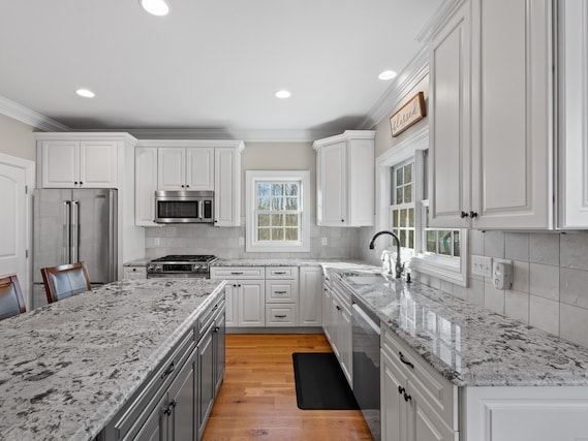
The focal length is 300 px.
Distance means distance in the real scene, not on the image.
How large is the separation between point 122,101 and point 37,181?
1.52 m

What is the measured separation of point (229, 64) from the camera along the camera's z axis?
241 cm

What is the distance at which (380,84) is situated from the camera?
2.82 m

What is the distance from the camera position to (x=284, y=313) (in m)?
3.70

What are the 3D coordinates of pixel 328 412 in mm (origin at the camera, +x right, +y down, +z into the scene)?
(248, 1425, 2235)

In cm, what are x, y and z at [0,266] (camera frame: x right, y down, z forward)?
(-308, 49, 299)

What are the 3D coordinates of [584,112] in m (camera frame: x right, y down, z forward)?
(0.88, -0.33, 0.96)

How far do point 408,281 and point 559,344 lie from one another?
121 cm

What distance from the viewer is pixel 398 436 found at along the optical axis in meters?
1.44

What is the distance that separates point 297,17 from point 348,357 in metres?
2.46

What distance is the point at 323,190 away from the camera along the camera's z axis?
3829 millimetres

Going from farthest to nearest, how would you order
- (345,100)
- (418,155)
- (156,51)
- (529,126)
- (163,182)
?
(163,182), (345,100), (418,155), (156,51), (529,126)

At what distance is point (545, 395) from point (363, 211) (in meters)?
2.69

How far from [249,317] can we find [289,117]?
2.51 meters

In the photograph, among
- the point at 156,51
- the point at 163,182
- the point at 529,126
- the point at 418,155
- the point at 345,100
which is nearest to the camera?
the point at 529,126

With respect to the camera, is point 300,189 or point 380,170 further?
point 300,189

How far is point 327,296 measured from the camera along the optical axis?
133 inches

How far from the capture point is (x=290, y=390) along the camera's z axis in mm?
2492

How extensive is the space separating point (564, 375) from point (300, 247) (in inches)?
132

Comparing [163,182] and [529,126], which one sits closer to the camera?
[529,126]

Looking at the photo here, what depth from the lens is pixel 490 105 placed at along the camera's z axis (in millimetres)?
1236

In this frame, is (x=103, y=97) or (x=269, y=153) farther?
(x=269, y=153)

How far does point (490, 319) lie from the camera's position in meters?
1.54
